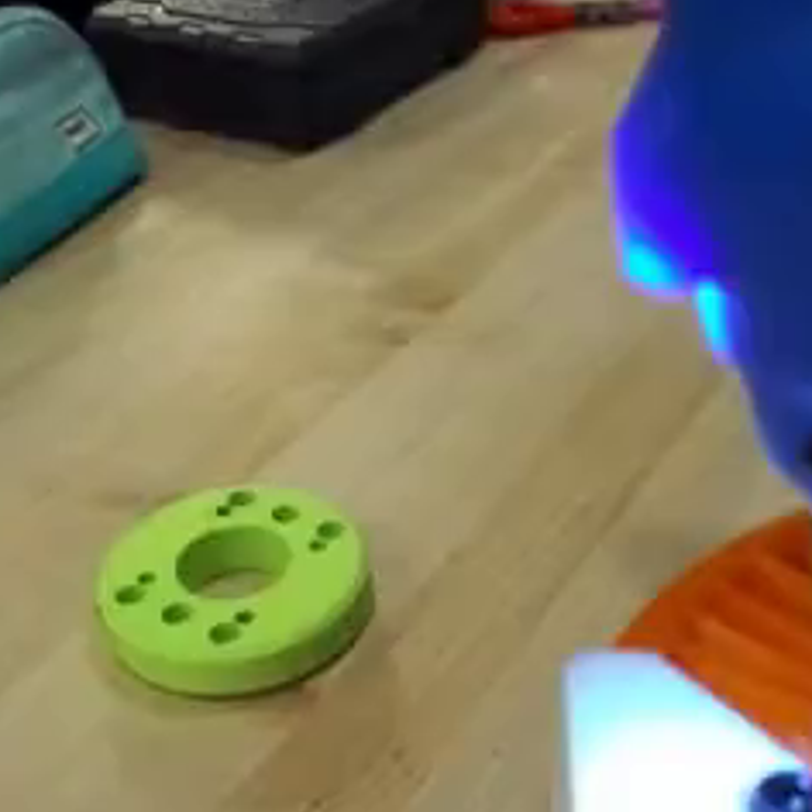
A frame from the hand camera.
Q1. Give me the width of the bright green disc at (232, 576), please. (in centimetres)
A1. about 8.8 cm

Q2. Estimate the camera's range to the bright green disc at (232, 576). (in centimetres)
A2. about 43.6 cm

